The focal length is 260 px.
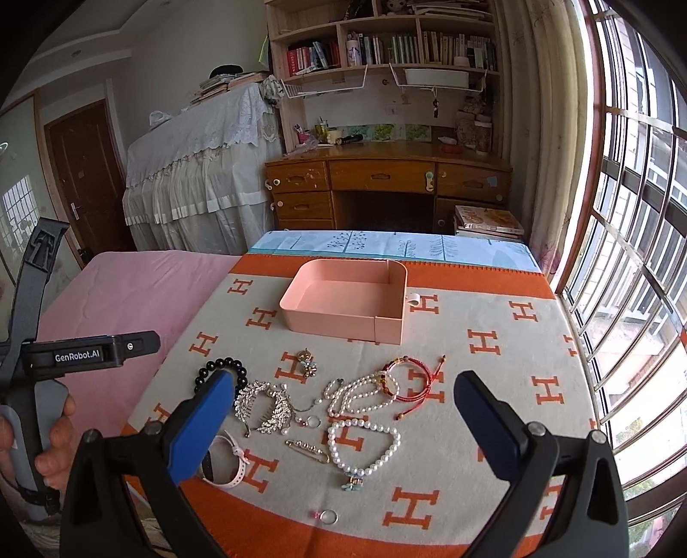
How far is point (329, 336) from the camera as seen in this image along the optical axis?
1.235ft

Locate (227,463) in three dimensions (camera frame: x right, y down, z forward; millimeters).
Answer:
(-136, 195, 238)

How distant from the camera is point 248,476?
228 millimetres

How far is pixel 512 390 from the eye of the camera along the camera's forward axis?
0.872ft

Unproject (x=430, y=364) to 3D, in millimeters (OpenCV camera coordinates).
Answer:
(111, 89, 319)

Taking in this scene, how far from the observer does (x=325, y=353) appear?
0.354 meters

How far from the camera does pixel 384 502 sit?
0.198 m

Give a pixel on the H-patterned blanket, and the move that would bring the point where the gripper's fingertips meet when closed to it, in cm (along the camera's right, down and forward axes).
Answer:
(493, 343), offset (21.0, 3.1, 19.7)

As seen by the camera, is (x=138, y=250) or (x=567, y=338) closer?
(x=567, y=338)

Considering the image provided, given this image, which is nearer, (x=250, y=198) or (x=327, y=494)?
(x=327, y=494)

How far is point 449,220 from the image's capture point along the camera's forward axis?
3.607ft

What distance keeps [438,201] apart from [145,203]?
198.2 cm

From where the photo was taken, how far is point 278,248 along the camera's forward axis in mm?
592

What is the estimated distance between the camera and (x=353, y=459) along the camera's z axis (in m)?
0.239

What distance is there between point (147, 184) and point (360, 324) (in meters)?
2.037

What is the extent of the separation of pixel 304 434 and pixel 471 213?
36.35 inches

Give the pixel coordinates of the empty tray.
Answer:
[343,309]

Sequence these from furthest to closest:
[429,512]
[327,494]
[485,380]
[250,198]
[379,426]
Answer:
[250,198] → [485,380] → [379,426] → [327,494] → [429,512]

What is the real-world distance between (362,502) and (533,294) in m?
0.425
